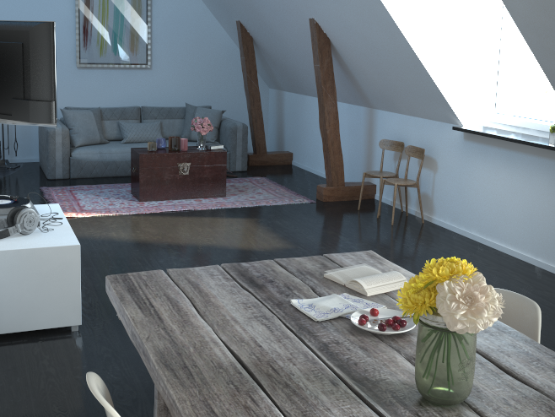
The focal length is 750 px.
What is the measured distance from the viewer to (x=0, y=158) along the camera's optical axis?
9439 millimetres

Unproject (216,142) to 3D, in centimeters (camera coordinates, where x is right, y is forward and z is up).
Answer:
(-77, 938, 84)

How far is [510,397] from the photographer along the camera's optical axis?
1944 mm

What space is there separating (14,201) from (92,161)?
4079 millimetres

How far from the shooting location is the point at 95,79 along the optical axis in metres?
9.67

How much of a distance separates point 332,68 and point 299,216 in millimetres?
1572

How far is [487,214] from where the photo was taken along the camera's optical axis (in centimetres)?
630

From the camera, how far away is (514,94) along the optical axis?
19165 mm

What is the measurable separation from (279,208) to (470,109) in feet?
6.83

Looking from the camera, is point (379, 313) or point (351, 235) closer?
point (379, 313)

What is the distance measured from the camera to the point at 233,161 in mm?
9270

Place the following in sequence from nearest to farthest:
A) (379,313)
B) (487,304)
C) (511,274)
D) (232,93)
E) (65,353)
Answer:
(487,304) < (379,313) < (65,353) < (511,274) < (232,93)

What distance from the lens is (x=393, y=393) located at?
1.94 meters

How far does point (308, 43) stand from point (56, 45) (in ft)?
11.3

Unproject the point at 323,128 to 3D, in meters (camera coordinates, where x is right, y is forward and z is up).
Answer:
(0.47, 7.69, 0.82)

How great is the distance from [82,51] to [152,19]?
1.02m

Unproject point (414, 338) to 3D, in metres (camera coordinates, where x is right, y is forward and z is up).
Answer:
(0.41, 2.30, -0.39)

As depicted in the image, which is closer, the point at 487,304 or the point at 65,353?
the point at 487,304

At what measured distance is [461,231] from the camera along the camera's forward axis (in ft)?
21.7

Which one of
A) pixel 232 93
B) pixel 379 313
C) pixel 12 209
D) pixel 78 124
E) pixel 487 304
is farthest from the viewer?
pixel 232 93

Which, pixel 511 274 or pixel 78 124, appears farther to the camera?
pixel 78 124

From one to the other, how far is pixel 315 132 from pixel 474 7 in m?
3.33

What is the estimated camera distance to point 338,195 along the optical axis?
783 centimetres
